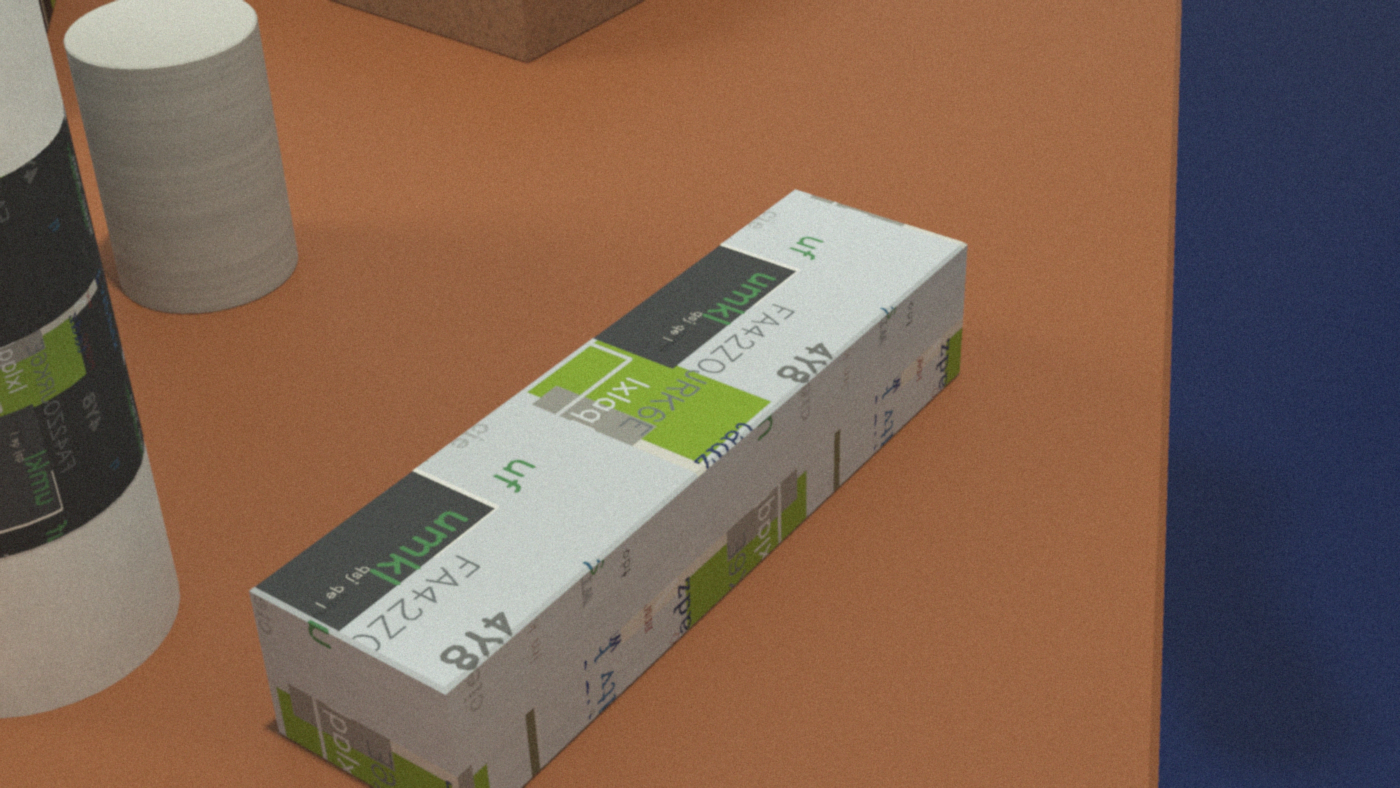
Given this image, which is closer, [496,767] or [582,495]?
[496,767]

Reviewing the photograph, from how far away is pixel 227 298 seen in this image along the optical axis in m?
0.505

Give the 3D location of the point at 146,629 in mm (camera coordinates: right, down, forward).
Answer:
(-114, 49, 392)

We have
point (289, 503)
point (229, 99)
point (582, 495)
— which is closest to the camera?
point (582, 495)

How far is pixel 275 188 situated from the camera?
0.505m

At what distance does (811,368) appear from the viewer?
40.8cm

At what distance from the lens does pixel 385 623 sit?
34.4cm

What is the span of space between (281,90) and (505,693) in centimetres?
32.8

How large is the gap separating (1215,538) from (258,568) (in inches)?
52.03

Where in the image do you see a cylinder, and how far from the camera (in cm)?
(184, 151), 47.9 cm

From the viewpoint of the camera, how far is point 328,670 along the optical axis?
0.351 metres

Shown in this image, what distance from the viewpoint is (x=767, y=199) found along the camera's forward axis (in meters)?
0.549

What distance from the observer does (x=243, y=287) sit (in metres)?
0.506

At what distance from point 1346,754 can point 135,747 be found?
1.211 m

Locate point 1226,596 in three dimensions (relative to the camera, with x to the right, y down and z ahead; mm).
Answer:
(433, 167, 1560)

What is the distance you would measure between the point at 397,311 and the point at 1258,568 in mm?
1226

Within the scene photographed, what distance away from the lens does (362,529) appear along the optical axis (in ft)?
1.204

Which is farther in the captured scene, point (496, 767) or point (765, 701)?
point (765, 701)
